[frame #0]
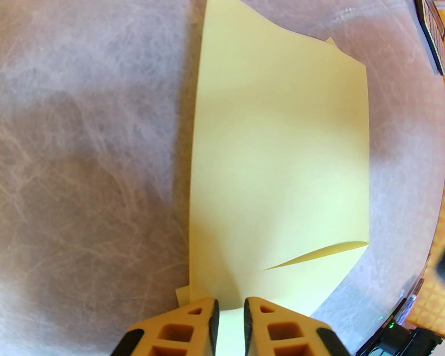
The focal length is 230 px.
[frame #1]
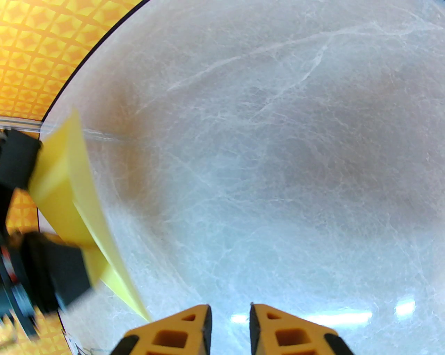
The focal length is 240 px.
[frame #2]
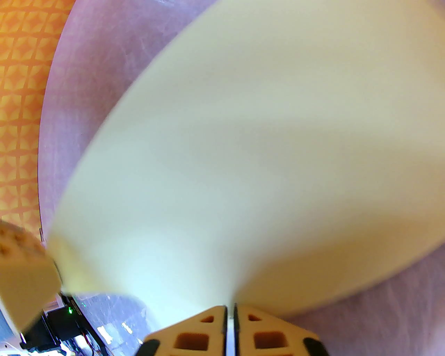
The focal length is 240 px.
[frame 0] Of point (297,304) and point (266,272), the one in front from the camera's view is point (266,272).
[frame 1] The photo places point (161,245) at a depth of twenty-two centimetres.
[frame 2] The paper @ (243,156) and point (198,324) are six centimetres apart.
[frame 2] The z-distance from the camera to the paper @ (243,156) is nine centimetres.
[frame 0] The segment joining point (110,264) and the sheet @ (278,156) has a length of seven centimetres.
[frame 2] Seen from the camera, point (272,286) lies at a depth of nine centimetres.
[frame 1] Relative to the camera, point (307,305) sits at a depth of fifteen centimetres.
